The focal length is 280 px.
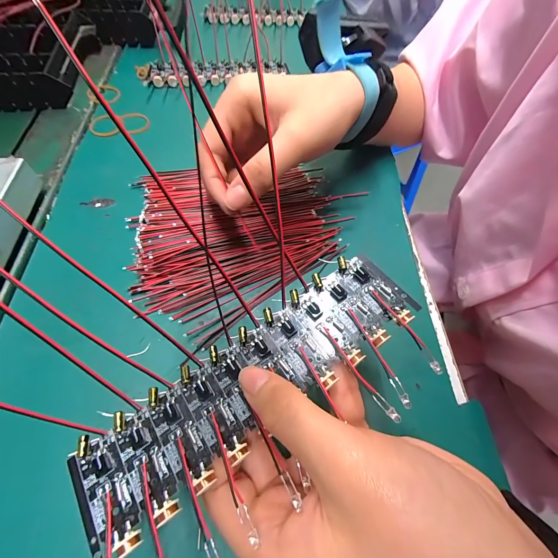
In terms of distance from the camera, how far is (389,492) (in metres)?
0.082

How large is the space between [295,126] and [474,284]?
0.174 meters

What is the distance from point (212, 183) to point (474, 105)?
249 millimetres

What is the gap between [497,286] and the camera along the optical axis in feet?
0.629

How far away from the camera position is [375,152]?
278 millimetres

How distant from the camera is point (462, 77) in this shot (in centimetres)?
24.0

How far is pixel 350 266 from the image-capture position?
15.3cm

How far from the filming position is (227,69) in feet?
1.113

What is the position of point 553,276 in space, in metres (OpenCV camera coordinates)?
(0.160, -0.001, 0.166)

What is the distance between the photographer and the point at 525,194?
0.178 meters

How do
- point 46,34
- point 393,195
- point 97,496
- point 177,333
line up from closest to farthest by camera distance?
point 97,496
point 177,333
point 393,195
point 46,34

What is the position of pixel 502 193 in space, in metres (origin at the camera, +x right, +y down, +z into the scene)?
(0.148, -0.057, 0.189)

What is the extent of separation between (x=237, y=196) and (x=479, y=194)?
0.560ft

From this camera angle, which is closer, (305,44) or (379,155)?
(305,44)

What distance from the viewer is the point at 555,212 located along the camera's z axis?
145mm

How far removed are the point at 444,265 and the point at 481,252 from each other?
0.124 metres

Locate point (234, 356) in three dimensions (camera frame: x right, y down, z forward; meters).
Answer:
(-0.021, 0.037, 0.135)

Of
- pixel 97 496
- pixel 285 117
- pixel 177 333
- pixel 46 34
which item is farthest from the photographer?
pixel 46 34

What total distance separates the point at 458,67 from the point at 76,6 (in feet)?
1.375

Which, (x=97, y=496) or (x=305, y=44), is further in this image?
(x=305, y=44)

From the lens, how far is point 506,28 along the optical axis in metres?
0.201

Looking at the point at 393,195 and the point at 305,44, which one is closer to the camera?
the point at 305,44

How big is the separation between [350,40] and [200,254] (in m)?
0.184
